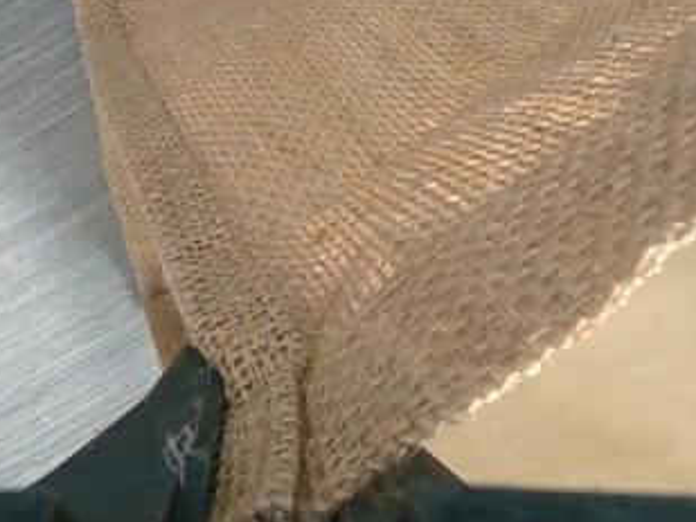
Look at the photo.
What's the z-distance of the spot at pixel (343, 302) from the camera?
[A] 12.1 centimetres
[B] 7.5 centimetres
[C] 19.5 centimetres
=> [A] 12.1 centimetres
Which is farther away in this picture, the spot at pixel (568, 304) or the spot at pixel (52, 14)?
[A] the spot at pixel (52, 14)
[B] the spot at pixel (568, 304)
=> [A] the spot at pixel (52, 14)
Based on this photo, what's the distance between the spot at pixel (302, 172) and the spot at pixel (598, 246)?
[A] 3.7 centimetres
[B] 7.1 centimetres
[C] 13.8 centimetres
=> [B] 7.1 centimetres
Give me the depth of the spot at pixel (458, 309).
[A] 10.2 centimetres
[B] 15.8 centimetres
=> [A] 10.2 centimetres
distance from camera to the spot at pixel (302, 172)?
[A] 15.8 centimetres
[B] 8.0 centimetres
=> [A] 15.8 centimetres
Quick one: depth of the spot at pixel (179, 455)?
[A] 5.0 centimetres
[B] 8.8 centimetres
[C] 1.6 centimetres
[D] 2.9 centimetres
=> [B] 8.8 centimetres
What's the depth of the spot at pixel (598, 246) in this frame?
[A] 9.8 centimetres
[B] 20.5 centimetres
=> [A] 9.8 centimetres
